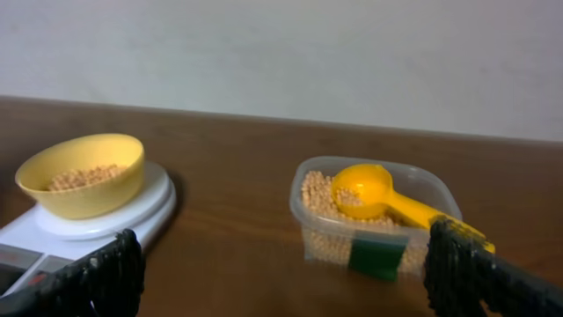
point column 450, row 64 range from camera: 53cm
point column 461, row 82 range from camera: 55cm
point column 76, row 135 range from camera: 54cm
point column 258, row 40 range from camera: 55cm
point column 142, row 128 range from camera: 57cm
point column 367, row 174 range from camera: 32cm
